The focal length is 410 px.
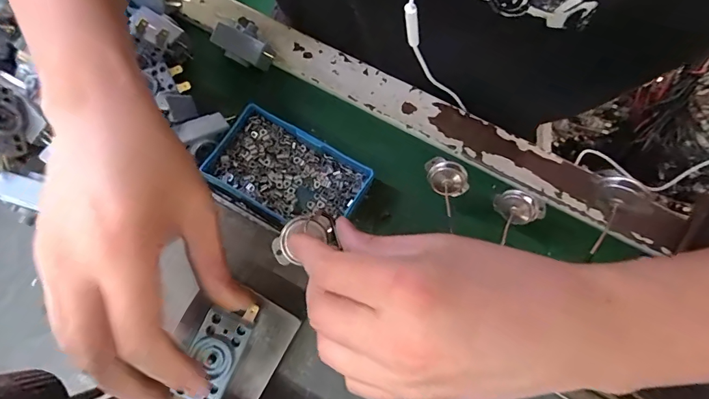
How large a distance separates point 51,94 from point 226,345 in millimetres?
159

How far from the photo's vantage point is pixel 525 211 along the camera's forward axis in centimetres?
30.5

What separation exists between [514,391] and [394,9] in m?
0.250

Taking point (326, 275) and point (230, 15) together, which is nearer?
point (326, 275)

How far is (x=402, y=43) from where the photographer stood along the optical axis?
1.045ft

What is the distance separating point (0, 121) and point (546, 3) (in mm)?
347

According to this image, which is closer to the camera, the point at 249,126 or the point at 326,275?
the point at 326,275

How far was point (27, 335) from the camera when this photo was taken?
0.885ft

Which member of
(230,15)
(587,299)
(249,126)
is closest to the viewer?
(587,299)

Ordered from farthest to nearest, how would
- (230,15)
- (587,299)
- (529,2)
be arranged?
(230,15), (529,2), (587,299)

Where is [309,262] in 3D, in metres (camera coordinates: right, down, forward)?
(-0.022, 0.030, 0.197)

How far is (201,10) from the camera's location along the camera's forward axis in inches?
14.34

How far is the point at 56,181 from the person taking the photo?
0.622 feet

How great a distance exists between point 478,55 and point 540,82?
7.4cm

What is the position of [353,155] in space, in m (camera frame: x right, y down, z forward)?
(-0.001, -0.038, 0.353)

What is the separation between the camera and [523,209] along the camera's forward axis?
30.6 cm

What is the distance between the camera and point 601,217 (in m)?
0.324

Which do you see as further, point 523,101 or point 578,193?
point 523,101

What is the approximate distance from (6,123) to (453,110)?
326 mm

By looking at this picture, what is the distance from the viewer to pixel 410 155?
13.51 inches

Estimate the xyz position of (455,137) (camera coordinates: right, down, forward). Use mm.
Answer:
(83, -52, 341)

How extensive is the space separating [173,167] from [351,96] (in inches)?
7.62

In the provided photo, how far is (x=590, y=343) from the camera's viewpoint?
0.575 ft
